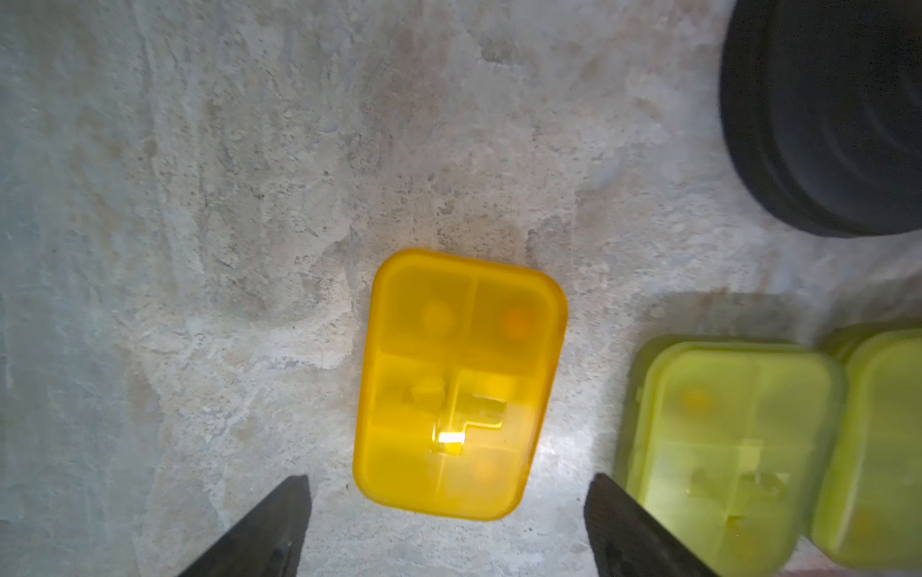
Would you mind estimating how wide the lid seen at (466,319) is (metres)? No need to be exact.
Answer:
0.07 m.
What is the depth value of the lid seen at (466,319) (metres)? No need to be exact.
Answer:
0.11 m.
